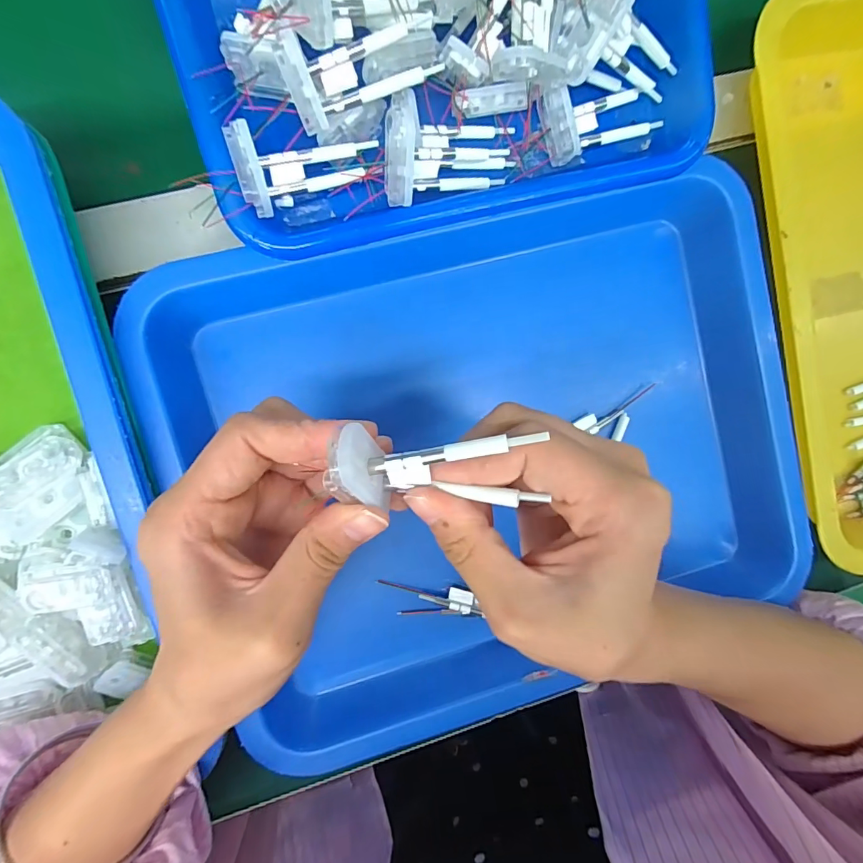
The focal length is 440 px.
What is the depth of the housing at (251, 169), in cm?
19.2
